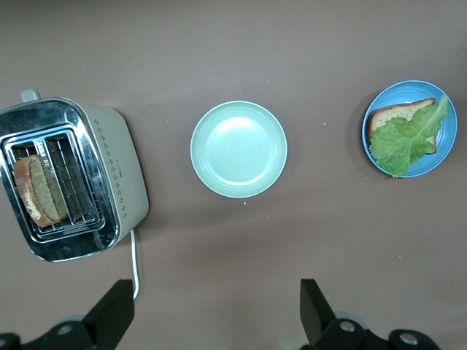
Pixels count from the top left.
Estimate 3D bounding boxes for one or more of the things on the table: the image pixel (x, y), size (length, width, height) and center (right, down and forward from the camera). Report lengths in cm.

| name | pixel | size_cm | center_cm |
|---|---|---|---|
| mint green plate | [238, 149] | [19.3, 19.2, 2.2] | [1.1, -5.1, 59.3] |

